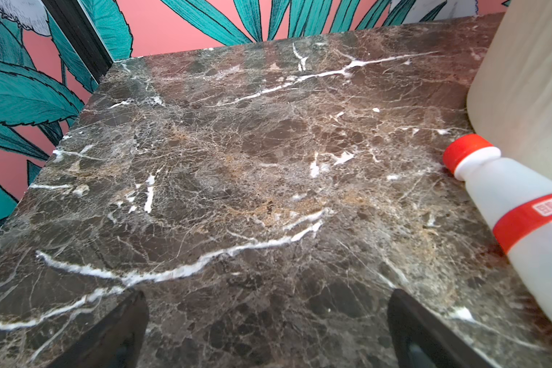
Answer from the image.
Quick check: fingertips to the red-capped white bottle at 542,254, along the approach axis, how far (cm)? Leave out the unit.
2.9
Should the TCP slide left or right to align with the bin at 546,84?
right
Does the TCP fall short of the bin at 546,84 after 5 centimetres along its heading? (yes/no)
Yes
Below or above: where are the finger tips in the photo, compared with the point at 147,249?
Below
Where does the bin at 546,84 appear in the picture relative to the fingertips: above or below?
Above
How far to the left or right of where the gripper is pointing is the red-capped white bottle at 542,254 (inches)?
right 5.6
